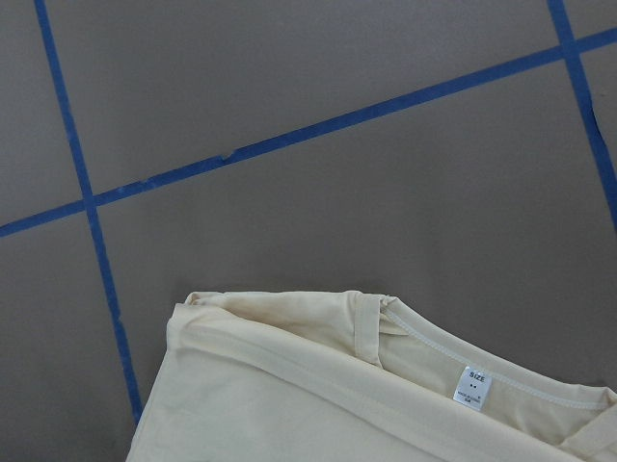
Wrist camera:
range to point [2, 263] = 400 mm
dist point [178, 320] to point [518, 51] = 323 mm
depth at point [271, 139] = 354 mm
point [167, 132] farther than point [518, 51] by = 50 mm
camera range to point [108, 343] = 381 mm
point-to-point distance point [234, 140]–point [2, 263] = 243 mm
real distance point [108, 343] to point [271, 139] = 222 mm
